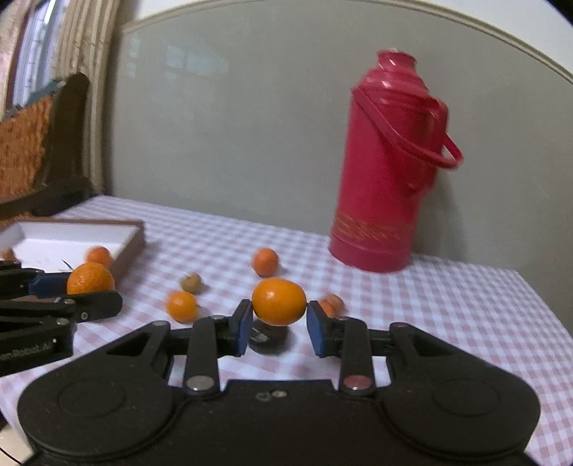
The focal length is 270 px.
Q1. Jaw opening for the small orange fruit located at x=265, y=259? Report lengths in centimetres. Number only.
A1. 3.8

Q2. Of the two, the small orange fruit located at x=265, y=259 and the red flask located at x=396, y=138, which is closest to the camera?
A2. red flask

